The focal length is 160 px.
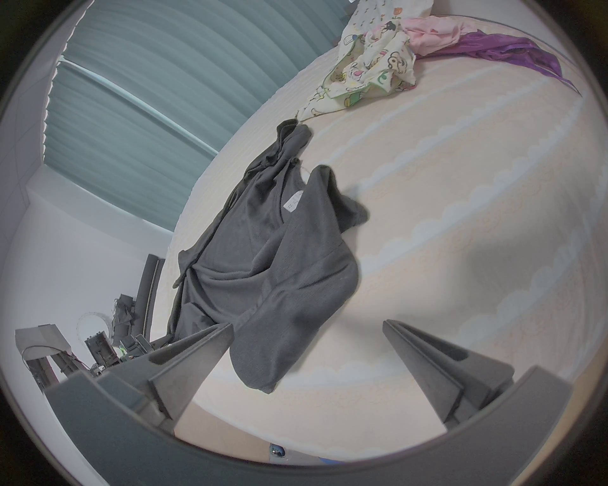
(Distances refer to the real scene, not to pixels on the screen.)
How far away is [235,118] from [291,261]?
1641 millimetres

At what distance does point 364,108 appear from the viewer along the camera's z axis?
0.204 metres

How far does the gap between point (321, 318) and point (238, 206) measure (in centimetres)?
29.2

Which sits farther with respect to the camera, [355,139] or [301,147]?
[301,147]

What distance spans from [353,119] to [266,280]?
26.1 cm

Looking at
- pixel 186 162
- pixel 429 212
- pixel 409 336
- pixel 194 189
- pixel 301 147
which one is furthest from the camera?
pixel 186 162

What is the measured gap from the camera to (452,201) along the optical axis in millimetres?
98

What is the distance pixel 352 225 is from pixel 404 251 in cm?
5.2

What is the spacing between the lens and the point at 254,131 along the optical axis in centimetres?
59.6

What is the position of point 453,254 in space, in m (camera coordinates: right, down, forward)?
(0.103, 0.007, 0.088)

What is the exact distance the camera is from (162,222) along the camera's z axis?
6.447 ft

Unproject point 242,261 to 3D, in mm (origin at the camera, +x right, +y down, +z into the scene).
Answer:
(-93, 27, 240)

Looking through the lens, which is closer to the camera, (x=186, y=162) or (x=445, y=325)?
(x=445, y=325)

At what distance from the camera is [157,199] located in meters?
1.647

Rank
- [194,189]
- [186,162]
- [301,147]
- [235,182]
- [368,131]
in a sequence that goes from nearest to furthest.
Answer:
[368,131] → [301,147] → [235,182] → [194,189] → [186,162]

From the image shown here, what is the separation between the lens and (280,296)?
0.481ft

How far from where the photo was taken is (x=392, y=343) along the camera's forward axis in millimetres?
78

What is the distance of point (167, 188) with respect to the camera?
157.3 centimetres

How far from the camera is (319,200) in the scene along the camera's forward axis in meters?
0.129

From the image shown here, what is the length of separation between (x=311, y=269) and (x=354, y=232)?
0.169ft

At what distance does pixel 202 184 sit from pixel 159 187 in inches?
50.07

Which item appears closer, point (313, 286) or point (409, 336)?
point (409, 336)

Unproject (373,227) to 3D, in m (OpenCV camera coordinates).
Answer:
(0.061, -0.014, 0.135)
